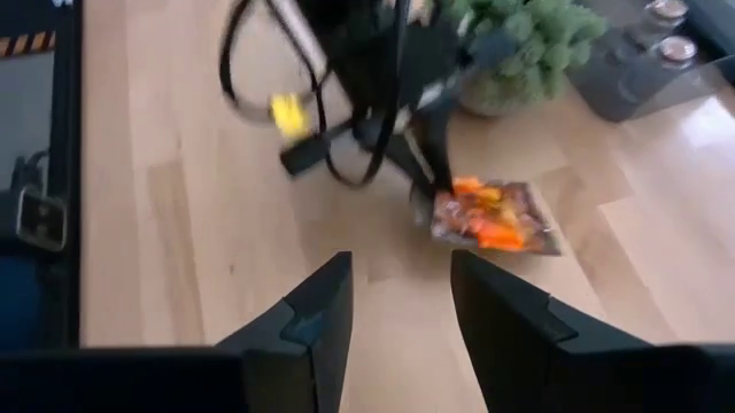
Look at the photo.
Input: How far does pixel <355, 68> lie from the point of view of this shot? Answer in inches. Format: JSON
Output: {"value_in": 9.7}
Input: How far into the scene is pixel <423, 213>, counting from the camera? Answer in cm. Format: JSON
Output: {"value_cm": 29.7}
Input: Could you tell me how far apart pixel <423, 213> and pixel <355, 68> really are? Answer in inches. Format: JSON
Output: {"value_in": 4.8}
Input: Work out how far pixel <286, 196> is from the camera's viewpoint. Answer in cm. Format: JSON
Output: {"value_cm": 35.9}
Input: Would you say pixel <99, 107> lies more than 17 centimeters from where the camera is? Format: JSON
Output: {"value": true}
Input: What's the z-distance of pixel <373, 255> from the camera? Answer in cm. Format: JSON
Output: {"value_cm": 33.6}
